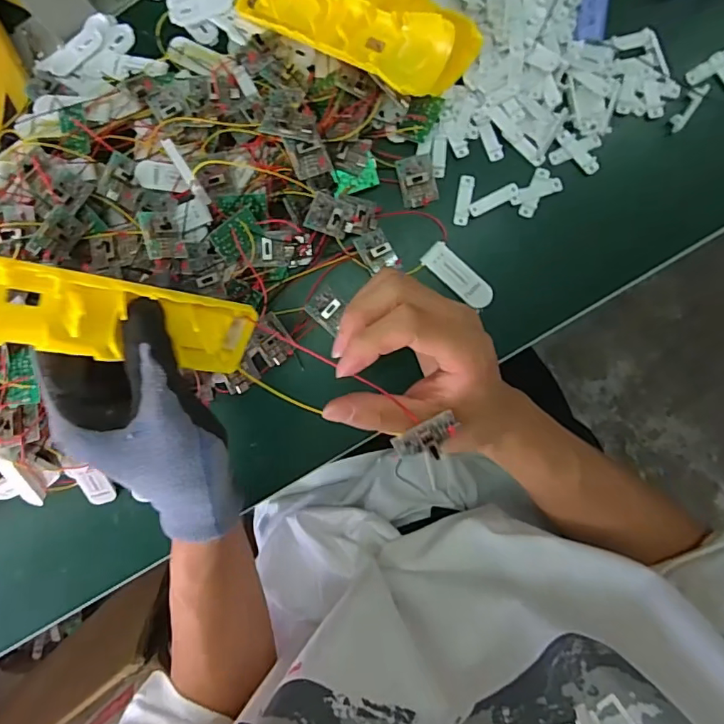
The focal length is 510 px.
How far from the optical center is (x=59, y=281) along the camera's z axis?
0.707 feet

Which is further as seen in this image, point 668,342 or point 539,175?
point 668,342

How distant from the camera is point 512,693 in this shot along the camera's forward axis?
29.6 centimetres

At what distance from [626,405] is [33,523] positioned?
3.533 ft

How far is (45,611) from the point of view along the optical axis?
1.392 ft

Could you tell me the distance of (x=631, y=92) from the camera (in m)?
0.371

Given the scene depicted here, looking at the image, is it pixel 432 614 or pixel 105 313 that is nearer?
pixel 105 313

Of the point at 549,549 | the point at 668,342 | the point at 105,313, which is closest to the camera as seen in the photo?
the point at 105,313

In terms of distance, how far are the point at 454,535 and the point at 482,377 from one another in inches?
6.71

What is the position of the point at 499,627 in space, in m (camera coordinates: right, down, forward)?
(0.080, 0.157, 0.325)

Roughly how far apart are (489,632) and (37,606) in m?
0.368

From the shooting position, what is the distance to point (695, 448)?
112.0 centimetres

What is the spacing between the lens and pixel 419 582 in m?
0.378

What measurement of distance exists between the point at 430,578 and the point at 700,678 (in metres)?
0.157

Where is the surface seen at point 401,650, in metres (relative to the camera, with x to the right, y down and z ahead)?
(0.023, 0.184, 0.346)

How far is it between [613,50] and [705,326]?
1.004 m

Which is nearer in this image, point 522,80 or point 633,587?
point 633,587

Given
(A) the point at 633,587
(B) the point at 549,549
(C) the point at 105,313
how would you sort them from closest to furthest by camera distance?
(C) the point at 105,313 → (A) the point at 633,587 → (B) the point at 549,549

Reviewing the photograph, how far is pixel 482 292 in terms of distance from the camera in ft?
1.258

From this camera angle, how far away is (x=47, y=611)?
424 millimetres

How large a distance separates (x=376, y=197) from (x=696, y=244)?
23.3cm

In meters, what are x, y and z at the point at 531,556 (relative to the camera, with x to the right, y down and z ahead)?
(0.109, 0.126, 0.356)

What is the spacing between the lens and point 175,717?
35.0 centimetres
